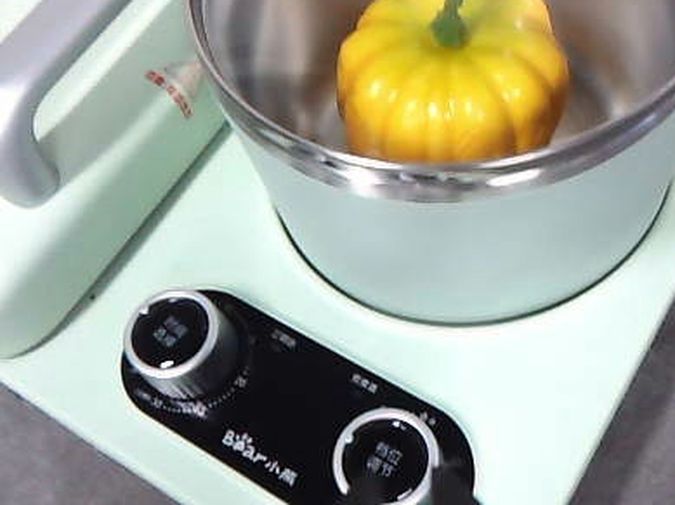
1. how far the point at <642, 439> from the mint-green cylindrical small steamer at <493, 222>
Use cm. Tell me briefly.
It comes to 13.6 centimeters.
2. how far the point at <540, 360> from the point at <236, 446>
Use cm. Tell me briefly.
It comes to 10.5 centimeters.
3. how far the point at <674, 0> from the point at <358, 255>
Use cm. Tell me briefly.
It comes to 11.9 centimeters.
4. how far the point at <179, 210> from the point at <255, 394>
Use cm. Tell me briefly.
It comes to 8.6 centimeters.
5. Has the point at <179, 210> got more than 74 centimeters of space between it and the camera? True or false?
false
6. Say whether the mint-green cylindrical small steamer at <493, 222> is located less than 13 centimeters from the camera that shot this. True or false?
false
